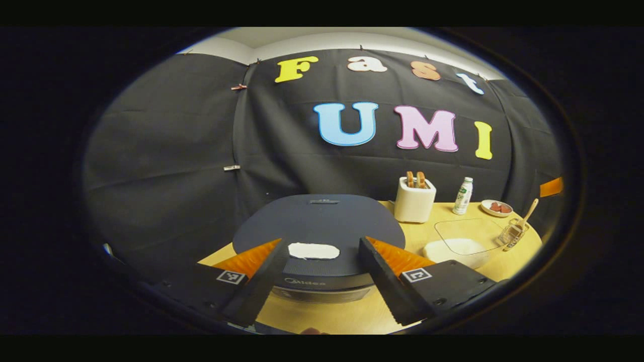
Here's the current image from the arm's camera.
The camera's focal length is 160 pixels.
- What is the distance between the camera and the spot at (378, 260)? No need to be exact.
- 0.10 metres
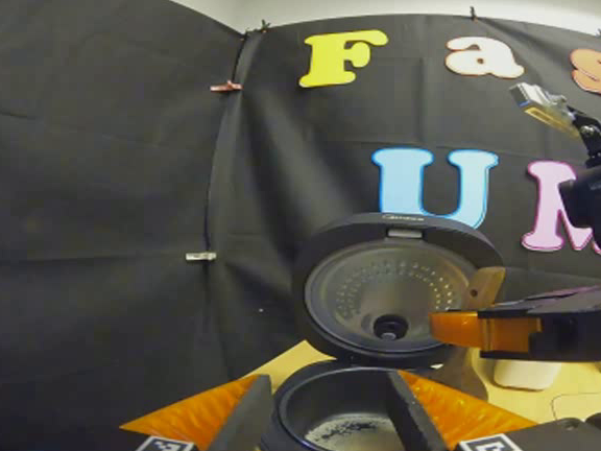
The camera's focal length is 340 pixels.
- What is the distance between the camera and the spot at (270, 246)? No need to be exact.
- 1.05 metres
